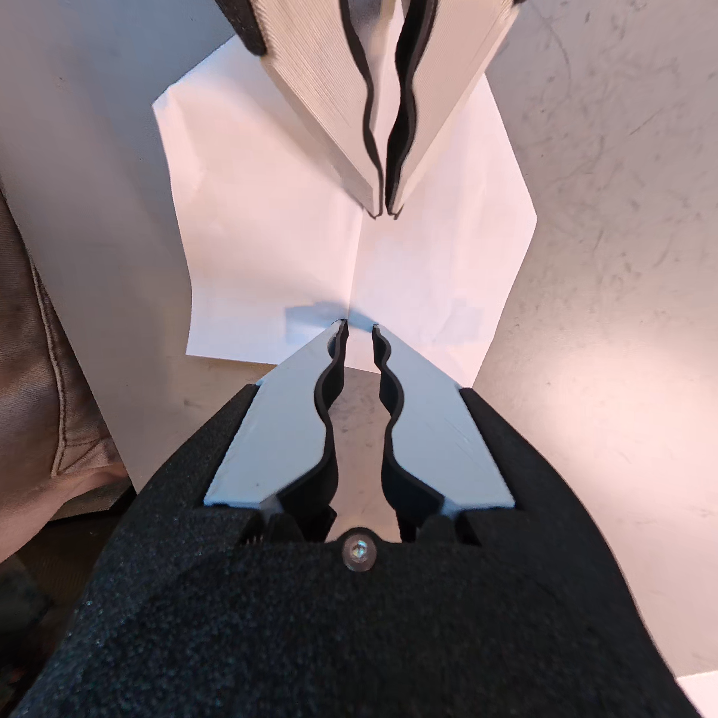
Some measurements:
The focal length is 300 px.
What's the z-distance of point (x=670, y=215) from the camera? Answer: Approximately 14.0 cm
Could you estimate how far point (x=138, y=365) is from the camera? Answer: Approximately 15.9 cm
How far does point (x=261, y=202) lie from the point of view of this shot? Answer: Approximately 13.7 cm
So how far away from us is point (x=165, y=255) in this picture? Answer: Approximately 14.3 cm
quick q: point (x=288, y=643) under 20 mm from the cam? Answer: Nope
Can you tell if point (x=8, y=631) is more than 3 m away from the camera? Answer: Nope
